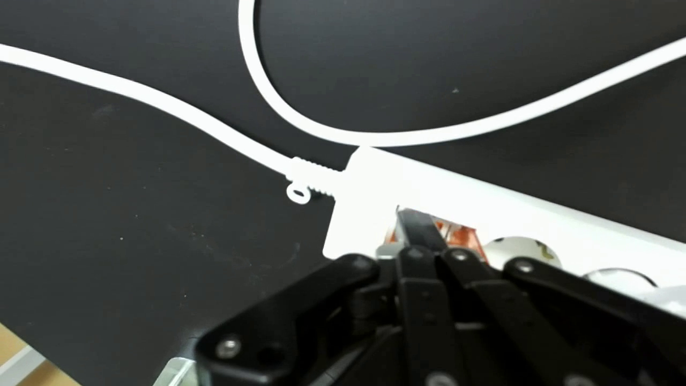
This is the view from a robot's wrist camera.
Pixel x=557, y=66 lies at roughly 171 mm from the camera.
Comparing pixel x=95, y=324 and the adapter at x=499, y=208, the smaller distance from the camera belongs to the adapter at x=499, y=208.
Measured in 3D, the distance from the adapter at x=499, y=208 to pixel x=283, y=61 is 127 mm.
